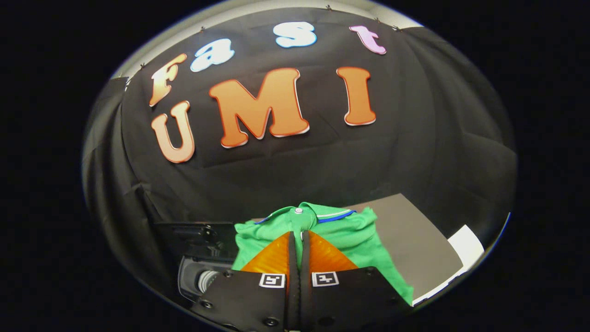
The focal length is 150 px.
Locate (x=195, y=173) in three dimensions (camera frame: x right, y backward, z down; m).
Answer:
(-0.544, -0.641, 0.029)

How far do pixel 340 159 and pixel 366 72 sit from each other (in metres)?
0.500

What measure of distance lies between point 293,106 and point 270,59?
0.273m

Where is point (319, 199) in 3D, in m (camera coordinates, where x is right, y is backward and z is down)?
(0.104, -0.759, 0.187)

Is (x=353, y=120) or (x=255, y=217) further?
(x=255, y=217)

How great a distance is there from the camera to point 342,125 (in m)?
0.593

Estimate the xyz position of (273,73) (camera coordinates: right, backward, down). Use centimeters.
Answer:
(-10.5, -46.9, -43.5)

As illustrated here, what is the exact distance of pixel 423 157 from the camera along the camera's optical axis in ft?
2.244

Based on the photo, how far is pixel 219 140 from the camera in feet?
1.892

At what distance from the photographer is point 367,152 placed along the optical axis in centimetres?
66.0

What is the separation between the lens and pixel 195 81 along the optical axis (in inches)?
16.96

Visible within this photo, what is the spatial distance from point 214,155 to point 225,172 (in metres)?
0.109

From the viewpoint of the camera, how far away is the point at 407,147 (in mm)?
654

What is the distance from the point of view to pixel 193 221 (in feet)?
2.658

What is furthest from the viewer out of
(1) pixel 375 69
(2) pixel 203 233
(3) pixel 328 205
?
(3) pixel 328 205

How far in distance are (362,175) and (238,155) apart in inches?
23.88

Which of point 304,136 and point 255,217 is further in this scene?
point 255,217

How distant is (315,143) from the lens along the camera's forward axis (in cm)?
62.3

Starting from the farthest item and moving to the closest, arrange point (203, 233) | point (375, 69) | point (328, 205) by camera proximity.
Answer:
point (328, 205) > point (375, 69) > point (203, 233)

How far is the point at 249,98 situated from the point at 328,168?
1.625 feet

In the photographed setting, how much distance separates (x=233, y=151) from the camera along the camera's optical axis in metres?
0.610

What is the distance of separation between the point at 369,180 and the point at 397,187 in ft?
0.800

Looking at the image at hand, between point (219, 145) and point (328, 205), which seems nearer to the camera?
point (219, 145)
